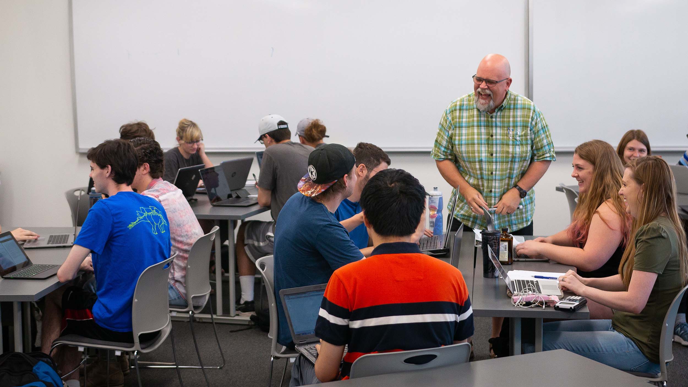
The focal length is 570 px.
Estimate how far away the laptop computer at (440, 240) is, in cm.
273.8
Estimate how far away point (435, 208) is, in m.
3.051
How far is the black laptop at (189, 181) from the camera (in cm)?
428.1
